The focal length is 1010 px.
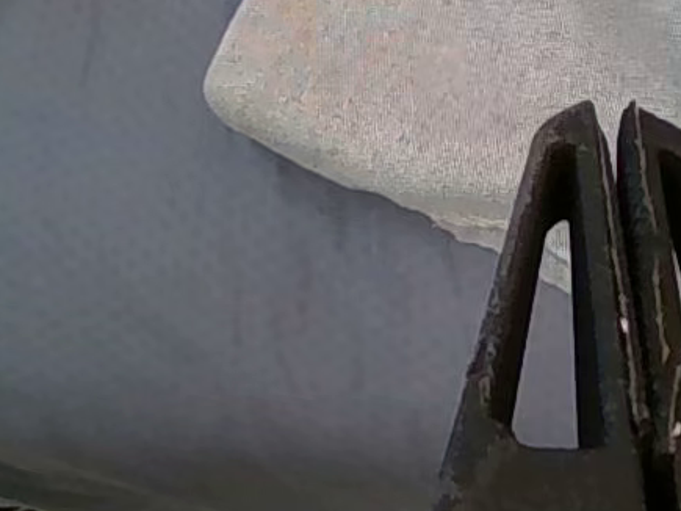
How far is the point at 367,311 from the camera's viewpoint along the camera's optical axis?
40.2cm

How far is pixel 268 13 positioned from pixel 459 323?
0.455 feet

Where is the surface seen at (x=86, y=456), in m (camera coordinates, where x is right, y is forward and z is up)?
(-0.102, 0.451, -0.082)

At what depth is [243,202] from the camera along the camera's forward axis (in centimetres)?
42.2

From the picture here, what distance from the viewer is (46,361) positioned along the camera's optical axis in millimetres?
437

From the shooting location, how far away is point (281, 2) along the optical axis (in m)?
0.39

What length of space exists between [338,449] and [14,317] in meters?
0.14

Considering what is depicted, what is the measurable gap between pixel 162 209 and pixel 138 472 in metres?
0.11

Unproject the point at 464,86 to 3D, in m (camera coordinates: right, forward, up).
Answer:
(0.046, 0.366, 0.062)

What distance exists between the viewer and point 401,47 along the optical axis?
1.230 ft

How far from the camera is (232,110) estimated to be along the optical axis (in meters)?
0.39

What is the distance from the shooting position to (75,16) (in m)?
0.46

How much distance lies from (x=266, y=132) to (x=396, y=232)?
0.06m

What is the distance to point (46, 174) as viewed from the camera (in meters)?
0.44

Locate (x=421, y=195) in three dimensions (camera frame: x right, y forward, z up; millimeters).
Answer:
(31, 371, 22)

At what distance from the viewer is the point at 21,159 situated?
446mm

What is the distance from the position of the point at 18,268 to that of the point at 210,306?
0.08 meters
